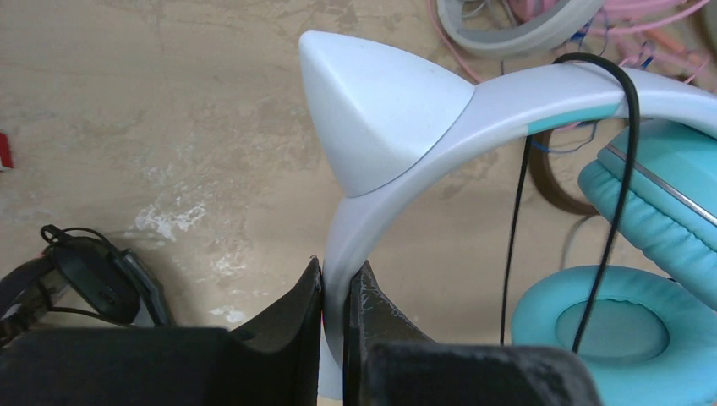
Is the spot at pixel 624,262 nearer the camera than the spot at pixel 421,114 is?
=> no
640 millimetres — is the spot at pixel 249,35 closer than that to the camera?
=> yes
Depth estimate for the spot at pixel 486,331, please.
=> about 416 millimetres
distance from camera to the spot at pixel 415,90?
=> about 96 millimetres
